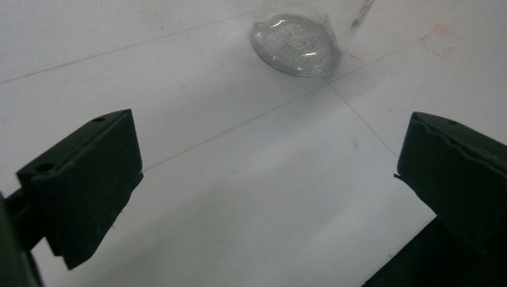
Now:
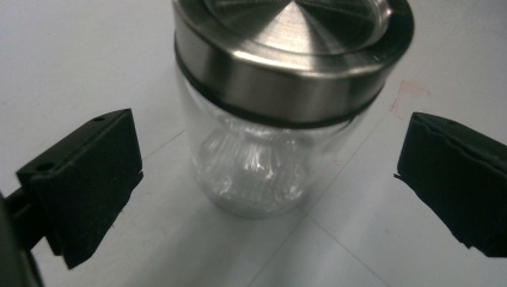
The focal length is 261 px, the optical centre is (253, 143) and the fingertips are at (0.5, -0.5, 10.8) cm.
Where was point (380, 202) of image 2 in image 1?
[390, 93]
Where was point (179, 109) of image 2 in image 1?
out of view
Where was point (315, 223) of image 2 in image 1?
[334, 90]
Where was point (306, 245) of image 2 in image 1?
[324, 100]
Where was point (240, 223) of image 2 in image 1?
[278, 74]
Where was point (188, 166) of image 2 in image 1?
[247, 34]
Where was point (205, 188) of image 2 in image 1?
[257, 48]
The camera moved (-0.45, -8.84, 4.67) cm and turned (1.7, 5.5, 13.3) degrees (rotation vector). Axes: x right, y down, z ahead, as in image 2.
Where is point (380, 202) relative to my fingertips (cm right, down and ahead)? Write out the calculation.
In image 1: (390, 93)
Lens distortion: small
With the camera's turn undone = (390, 93) rotated by (-1.7, -5.5, -13.3) degrees = (346, 77)
Parallax in y = 77 - 202 = -125 px
Pixels from centre = 77 - 143 = -66 px
Depth = (focal length × move down - pixels from centre × move ahead) / parallax = (261 × (-8.84) - (-66) × 4.67) / (-125) = (-2307.24 - (-308.22)) / (-125) = -1999.02 / (-125) = 16.0 cm
Right of the camera = (x - centre x) × depth / focal length = (380 - 253) × 16.0 / 261 = 7.8 cm
Down from the camera = (y - centre y) × depth / focal length = (202 - 143) × 16.0 / 261 = 3.6 cm
From the fingertips = (right, down, depth) - fingertips = (7.8, 3.6, 16.0) - (0.5, -0.5, 10.8) = (7.3, 4.1, 5.2) cm
If I closed now, would that point be between the fingertips? no
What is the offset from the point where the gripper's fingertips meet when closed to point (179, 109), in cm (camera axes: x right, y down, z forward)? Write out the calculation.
In image 1: out of view, so can't triangulate
Depth by eye ≈ 17.9 cm
Right of the camera = (x - centre x) × depth / focal length = (179 - 253) × 17.9 / 261 = -5.1 cm
Down from the camera = (y - centre y) × depth / focal length = (109 - 143) × 17.9 / 261 = -2.3 cm
From the fingertips = (right, down, depth) - fingertips = (-5.1, -2.3, 17.9) - (0.5, -0.5, 10.8) = (-5.6, -1.8, 7.1) cm
If I closed now, would that point be between the fingertips? no
